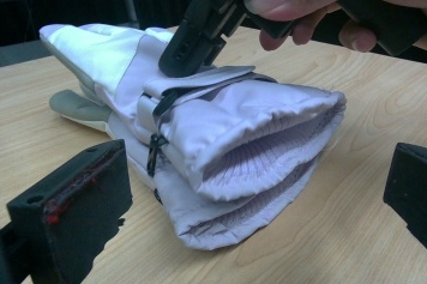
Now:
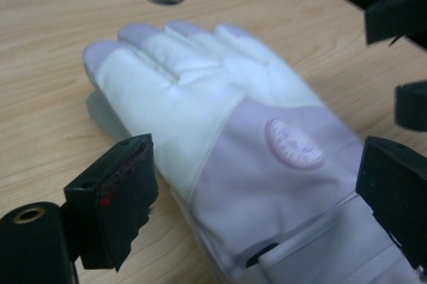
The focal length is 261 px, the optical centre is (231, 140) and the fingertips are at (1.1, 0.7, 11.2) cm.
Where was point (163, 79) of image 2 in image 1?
[99, 34]
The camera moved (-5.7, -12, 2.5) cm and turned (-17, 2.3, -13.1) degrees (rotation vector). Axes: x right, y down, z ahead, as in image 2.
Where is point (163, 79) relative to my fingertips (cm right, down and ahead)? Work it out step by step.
Match in image 1: (99, 34)
Lens distortion: small
With the camera's turn undone = (99, 34) rotated by (17, -2.3, 13.1) degrees = (99, -114)
Shift in y = -114 - 79 = -193 px
Pixels from centre = -114 - 140 = -254 px
Depth = (focal length * move down - pixels from centre * move ahead) / shift = (261 * (-12) - (-254) * 2.5) / (-193) = (-3132 - (-635)) / (-193) = -2497 / (-193) = 12.9 cm
Right of the camera = (x - centre x) * depth / focal length = (163 - 231) * 12.9 / 261 = -3.4 cm
Down from the camera = (y - centre y) * depth / focal length = (79 - 140) * 12.9 / 261 = -3.0 cm
From the fingertips = (right, down, depth) - fingertips = (-3.4, -3.0, 12.9) - (1.1, 0.7, 11.2) = (-4.5, -3.7, 1.7) cm
Between the fingers? no
